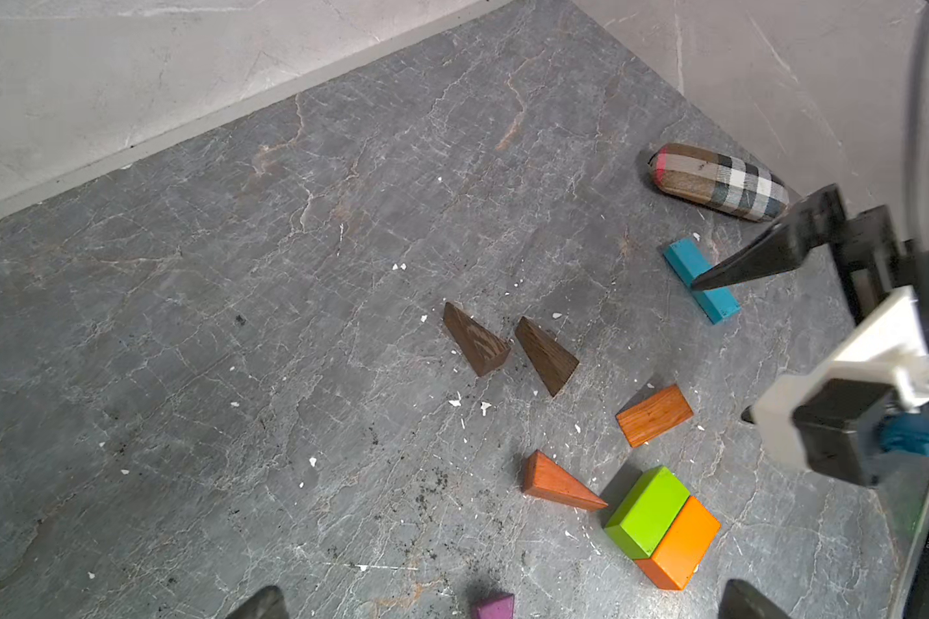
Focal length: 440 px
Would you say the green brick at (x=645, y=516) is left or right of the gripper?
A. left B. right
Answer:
B
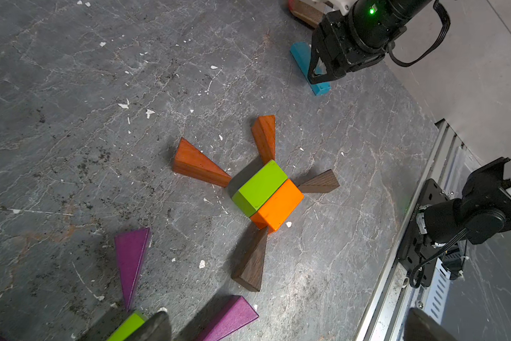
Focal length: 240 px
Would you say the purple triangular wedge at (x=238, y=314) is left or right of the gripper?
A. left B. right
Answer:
A
